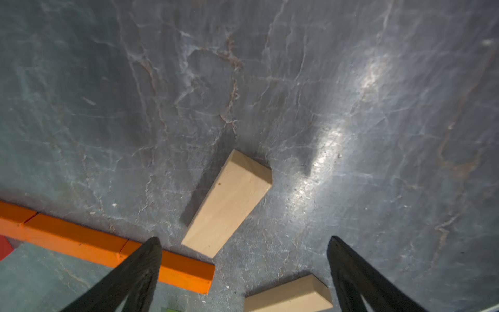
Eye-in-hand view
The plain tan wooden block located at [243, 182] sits 0.035 meters from the gripper's fingertips.
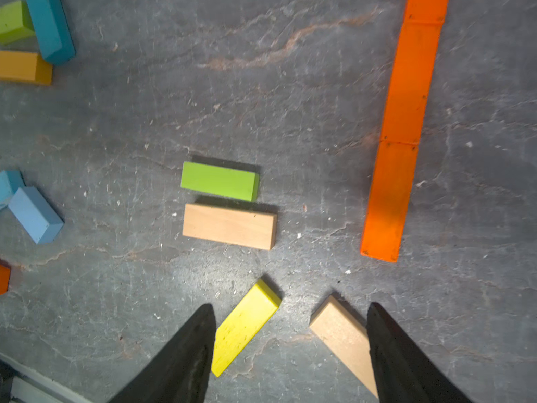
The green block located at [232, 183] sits 0.148 meters from the gripper's fingertips.
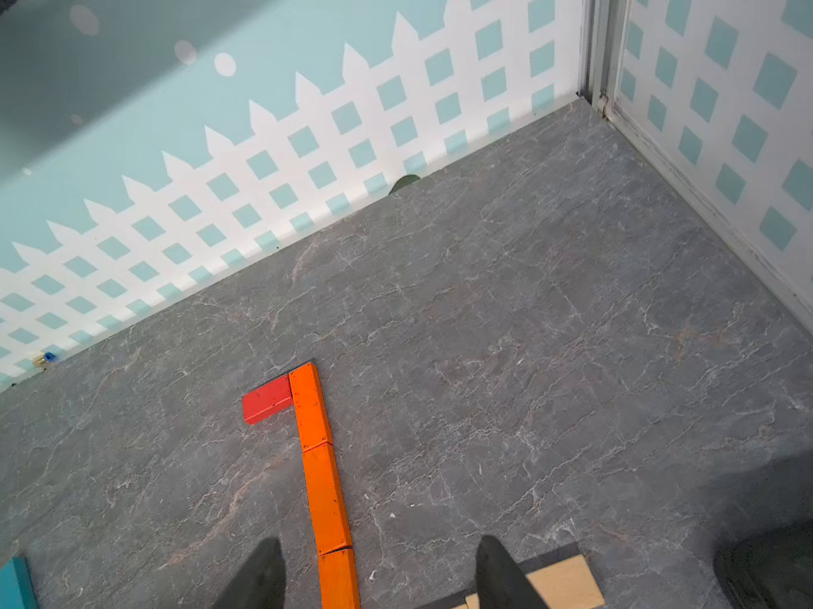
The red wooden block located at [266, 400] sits 0.374 meters from the gripper's fingertips.
